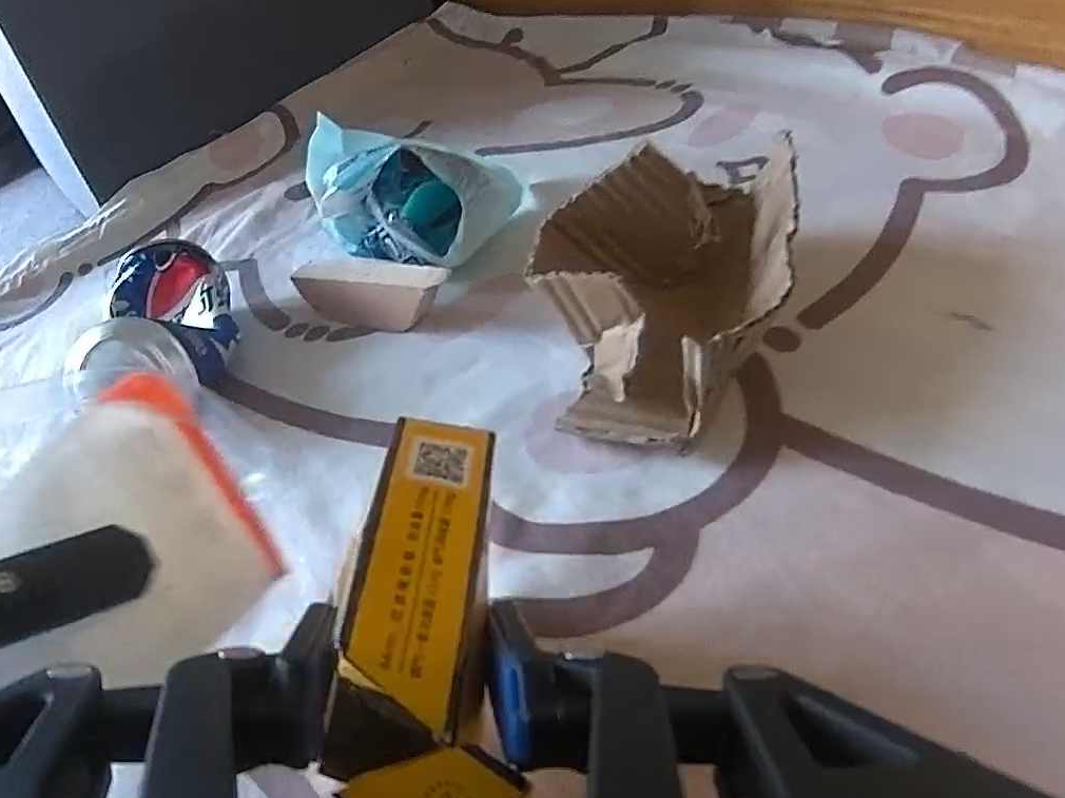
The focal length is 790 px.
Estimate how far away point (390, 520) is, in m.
0.14
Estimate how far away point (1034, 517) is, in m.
0.16
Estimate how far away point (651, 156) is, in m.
0.23
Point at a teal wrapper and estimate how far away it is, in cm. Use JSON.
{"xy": [412, 197], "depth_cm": 30.8}
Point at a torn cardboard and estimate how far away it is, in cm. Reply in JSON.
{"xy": [676, 297], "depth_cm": 24.1}
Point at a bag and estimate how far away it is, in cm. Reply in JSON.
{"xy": [128, 487], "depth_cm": 18.4}
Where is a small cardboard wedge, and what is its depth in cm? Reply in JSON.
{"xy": [370, 297], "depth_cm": 32.1}
